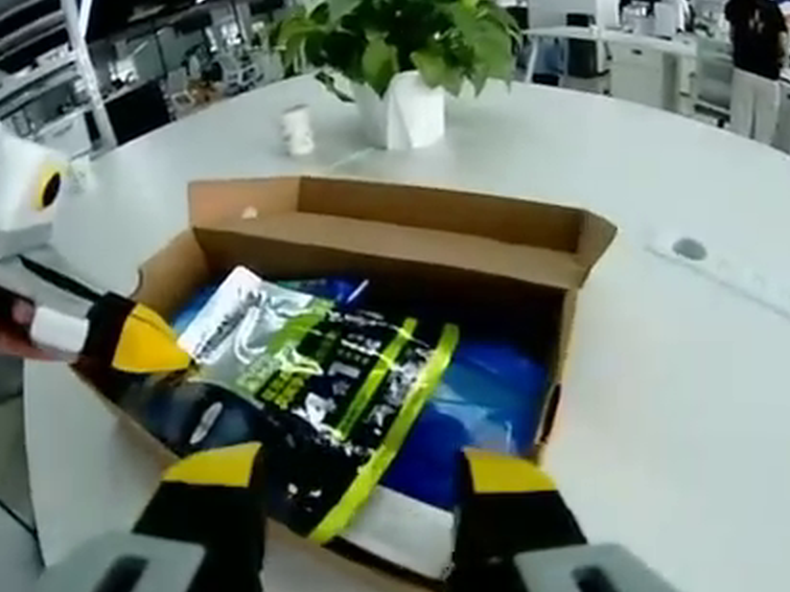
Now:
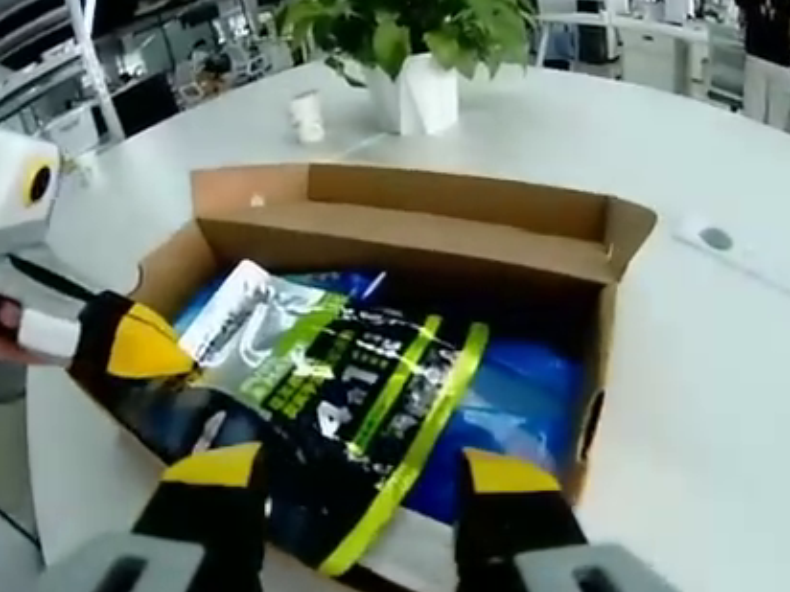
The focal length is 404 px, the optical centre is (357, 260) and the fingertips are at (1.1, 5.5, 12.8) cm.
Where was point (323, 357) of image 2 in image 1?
[310, 354]
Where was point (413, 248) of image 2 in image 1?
[394, 257]
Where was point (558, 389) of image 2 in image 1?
[523, 385]
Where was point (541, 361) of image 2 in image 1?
[509, 359]
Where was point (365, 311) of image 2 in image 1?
[349, 314]
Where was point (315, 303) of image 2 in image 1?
[303, 307]
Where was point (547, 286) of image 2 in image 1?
[516, 292]
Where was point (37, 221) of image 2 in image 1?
[46, 224]
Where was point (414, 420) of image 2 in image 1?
[392, 409]
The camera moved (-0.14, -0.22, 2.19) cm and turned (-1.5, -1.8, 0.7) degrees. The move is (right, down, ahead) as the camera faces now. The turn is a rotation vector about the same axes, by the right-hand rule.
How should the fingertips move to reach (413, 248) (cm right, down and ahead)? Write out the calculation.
Match in image 1: (394, 257)
Lens distortion: small
Corrected for the turn = (394, 257) rotated by (1.5, 1.8, -0.7) degrees = (407, 246)
Parallax in x = 407 - 413 = -6 px, too small to triangulate
Depth by eye ≈ 20.5 cm
Right of the camera = (x - centre x) * depth / focal length = (413 - 357) * 20.5 / 404 = 2.8 cm
Down from the camera = (y - centre y) * depth / focal length = (248 - 260) * 20.5 / 404 = -0.6 cm
Offset = (right, down, depth) - fingertips = (2.8, -0.6, 20.5) - (1.1, 5.5, 12.8) = (1.7, -6.1, 7.7) cm
Would the fingertips close on that exact spot? no
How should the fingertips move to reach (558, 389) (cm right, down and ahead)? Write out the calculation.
Match in image 1: (523, 385)
Lens distortion: too large to triangulate
Depth by eye ≈ 15.3 cm
Right of the camera ≈ 8.7 cm
Down from the camera ≈ 5.6 cm
Offset = (right, down, depth) - fingertips = (8.7, 5.6, 15.3) - (1.1, 5.5, 12.8) = (7.6, 0.1, 2.5) cm
Would the fingertips close on that exact spot? no
